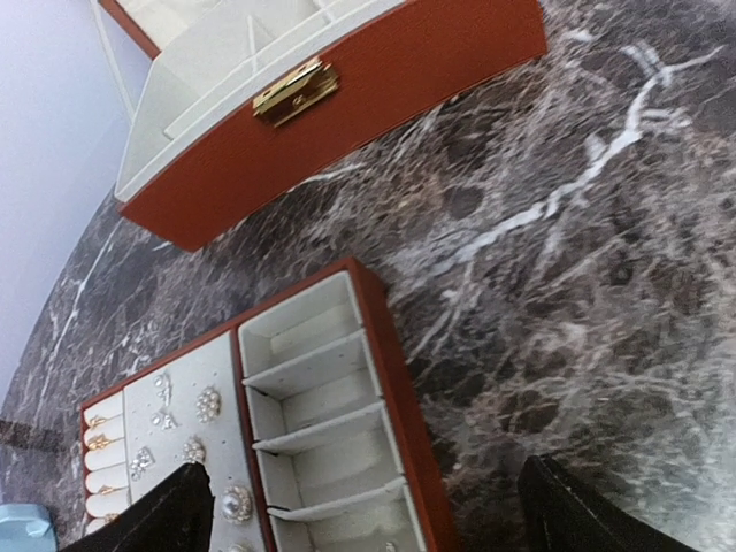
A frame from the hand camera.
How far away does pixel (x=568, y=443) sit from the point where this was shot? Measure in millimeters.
103 millimeters

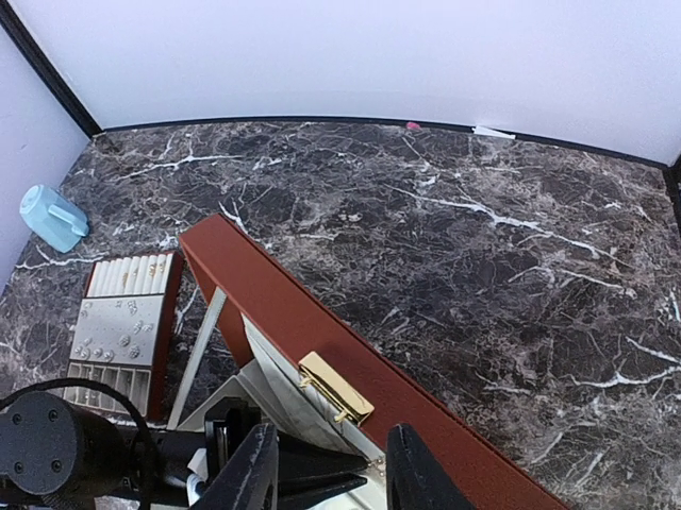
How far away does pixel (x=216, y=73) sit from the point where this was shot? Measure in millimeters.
531 millimeters

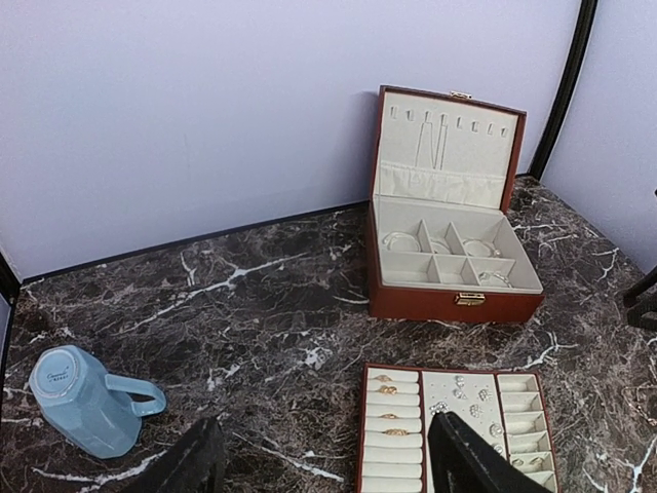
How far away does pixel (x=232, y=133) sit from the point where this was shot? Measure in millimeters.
464 millimeters

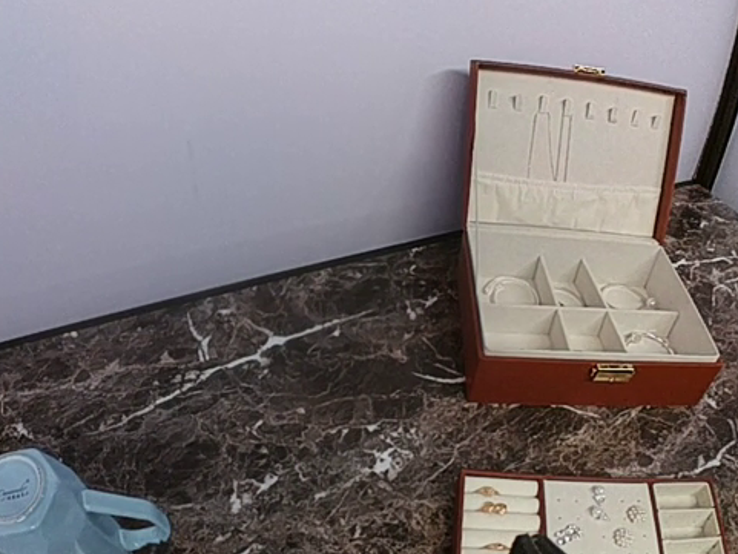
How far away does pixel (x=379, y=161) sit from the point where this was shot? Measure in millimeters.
558 millimeters

